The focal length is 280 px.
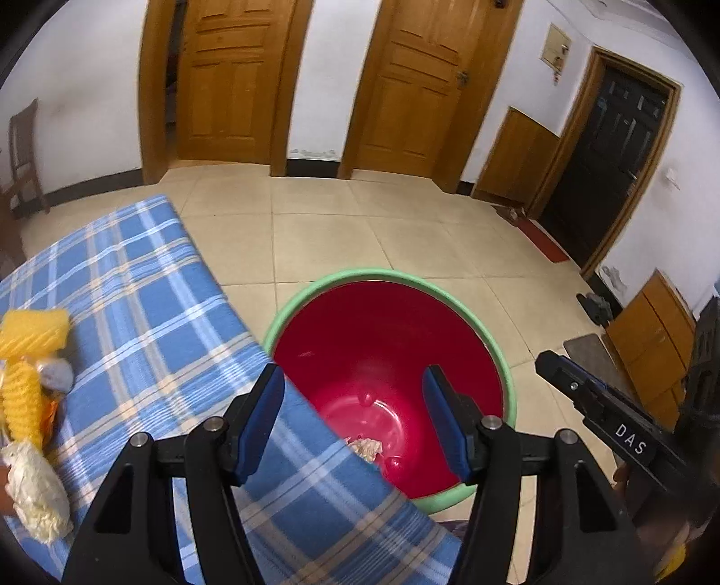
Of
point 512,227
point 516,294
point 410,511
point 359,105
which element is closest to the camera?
point 410,511

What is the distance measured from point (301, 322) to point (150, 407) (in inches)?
6.85

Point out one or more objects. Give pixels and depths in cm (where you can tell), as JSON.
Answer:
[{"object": "red bin", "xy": [503, 373], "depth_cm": 24.3}, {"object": "crumpled scrap", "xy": [367, 447]}, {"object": "grey wad", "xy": [56, 375]}, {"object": "crumpled white tissue", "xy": [33, 490]}, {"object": "blue plaid cloth", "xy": [149, 288], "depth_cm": 20.3}]

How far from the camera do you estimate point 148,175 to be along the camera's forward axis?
129.8 centimetres

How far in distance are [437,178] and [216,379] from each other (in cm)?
235.1

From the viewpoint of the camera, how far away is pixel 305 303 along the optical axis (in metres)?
0.275

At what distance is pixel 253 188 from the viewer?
4.814 feet

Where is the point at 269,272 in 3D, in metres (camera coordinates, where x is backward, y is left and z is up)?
(-1.034, 0.337, 0.098)

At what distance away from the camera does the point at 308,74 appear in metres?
1.173

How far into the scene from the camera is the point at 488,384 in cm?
25.9

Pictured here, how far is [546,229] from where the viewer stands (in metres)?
2.203

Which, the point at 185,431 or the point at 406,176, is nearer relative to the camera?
the point at 185,431

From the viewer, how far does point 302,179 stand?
5.418 feet

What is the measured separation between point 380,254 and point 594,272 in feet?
6.250

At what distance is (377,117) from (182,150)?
4.838 ft

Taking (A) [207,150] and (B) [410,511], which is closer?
(B) [410,511]

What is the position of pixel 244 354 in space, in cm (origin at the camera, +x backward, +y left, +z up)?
(-18.5, 8.1, -4.1)

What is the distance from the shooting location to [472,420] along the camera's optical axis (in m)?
0.077
